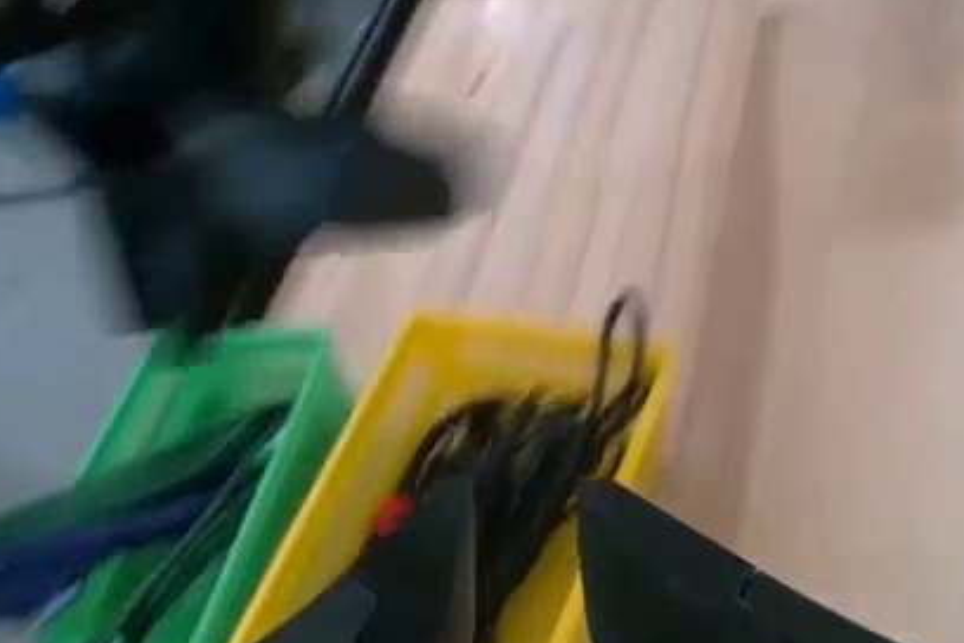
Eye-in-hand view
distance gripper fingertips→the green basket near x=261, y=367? approx. 28.8 centimeters
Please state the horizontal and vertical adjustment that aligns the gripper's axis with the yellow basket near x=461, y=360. left 1.0 centimeters / down 4.2 centimeters
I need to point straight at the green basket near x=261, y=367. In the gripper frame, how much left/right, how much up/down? left 10.9 centimeters / down 6.5 centimeters
